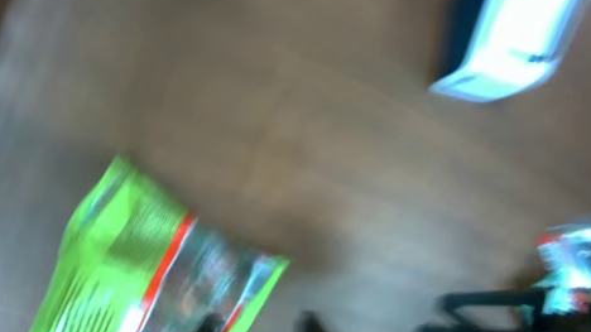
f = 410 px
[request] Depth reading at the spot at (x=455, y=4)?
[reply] About 17.3 inches from the camera.
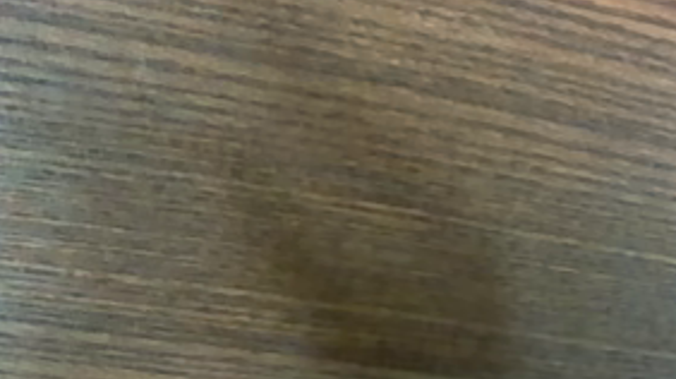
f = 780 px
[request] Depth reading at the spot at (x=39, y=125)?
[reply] About 4.1 inches from the camera.
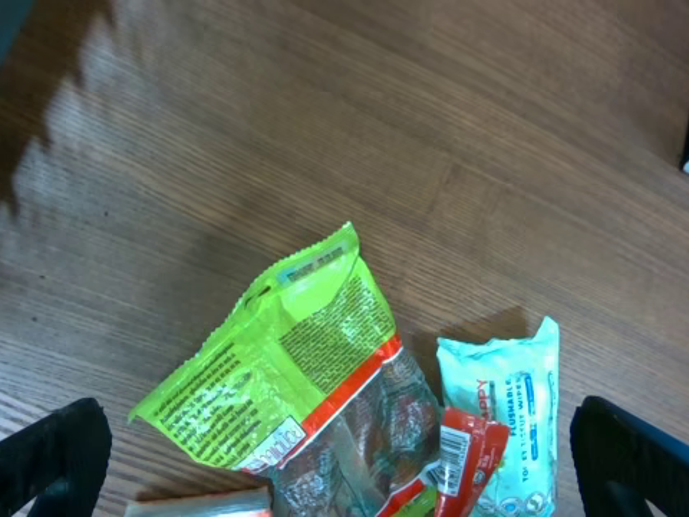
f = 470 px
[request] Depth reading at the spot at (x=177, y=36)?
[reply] About 10.0 inches from the camera.
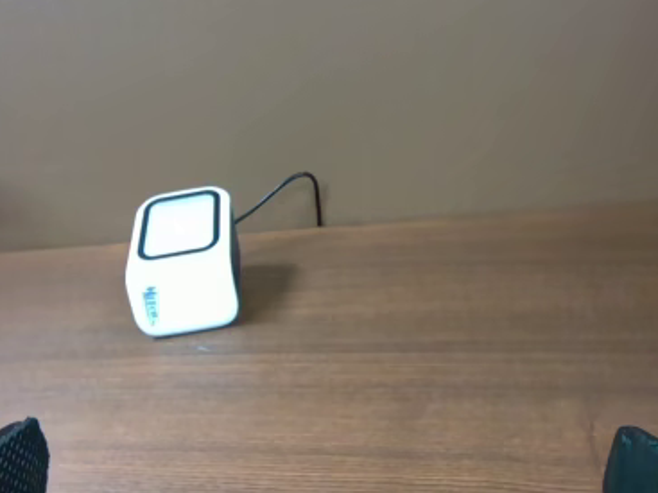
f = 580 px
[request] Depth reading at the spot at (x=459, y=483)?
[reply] About 12.3 inches from the camera.
